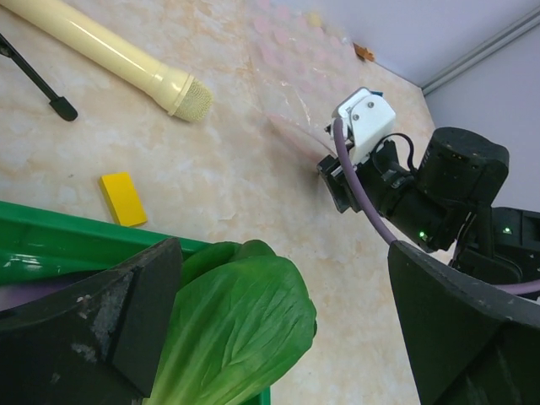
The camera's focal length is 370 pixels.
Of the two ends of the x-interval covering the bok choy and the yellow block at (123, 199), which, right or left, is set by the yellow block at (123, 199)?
left

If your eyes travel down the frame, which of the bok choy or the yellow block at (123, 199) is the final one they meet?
the bok choy

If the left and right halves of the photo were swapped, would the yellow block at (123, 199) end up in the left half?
no

